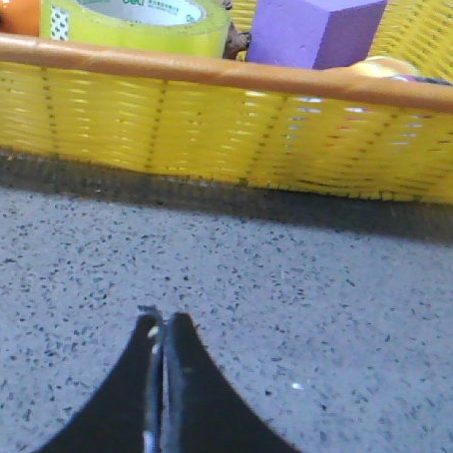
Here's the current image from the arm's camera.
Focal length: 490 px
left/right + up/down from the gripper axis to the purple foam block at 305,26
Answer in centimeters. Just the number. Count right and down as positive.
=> 9.3, -7.3
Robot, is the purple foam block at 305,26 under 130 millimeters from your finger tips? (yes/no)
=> no
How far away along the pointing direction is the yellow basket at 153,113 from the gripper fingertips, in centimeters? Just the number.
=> 9.7
